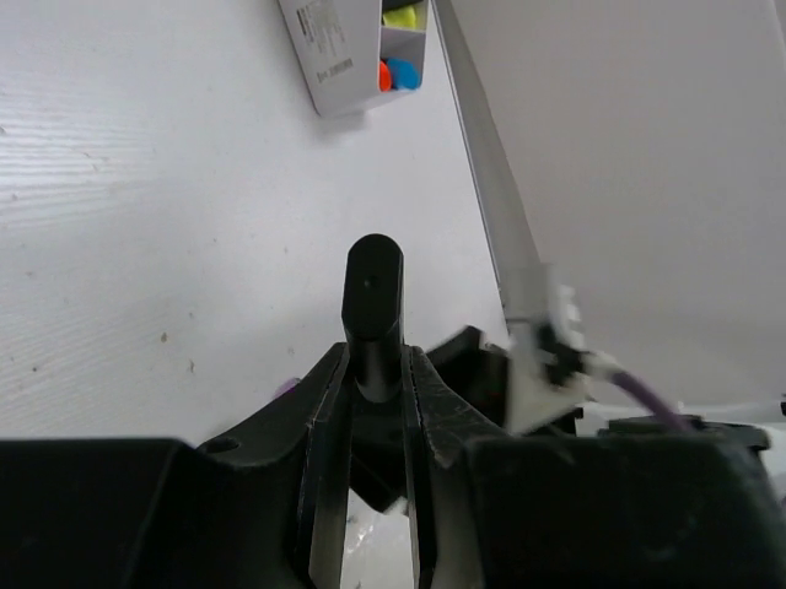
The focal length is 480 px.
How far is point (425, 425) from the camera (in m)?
0.084
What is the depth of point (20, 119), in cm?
24.8
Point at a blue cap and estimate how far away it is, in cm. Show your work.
Position in the image: (405, 76)
Opposite edges: (399, 59), (408, 88)
Apparent span = √((408 - 399)² + (88 - 59)²) = 30 px
True span ≈ 2.5 cm
Distance from the camera = focal length · true span / apparent span = 480 · 2.5 / 30 = 40.0 cm
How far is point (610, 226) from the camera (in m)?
0.783
